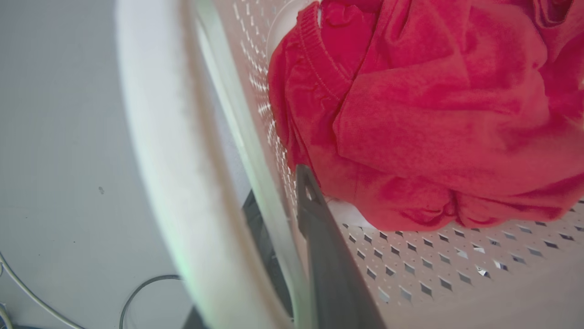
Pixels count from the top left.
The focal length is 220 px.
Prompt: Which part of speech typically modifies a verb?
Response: An adverb.

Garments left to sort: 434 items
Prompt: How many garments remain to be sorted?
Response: There are 434 items left to sort.

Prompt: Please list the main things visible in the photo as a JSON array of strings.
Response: ["white perforated basket", "red cloth", "dark gripper fingers", "thin cables", "grey surface"]

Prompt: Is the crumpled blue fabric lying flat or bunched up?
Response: Bunched up, but it is red, not blue.

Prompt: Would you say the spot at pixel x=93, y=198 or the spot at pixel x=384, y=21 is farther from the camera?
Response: the spot at pixel x=93, y=198

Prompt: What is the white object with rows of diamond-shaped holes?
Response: A plastic basket.

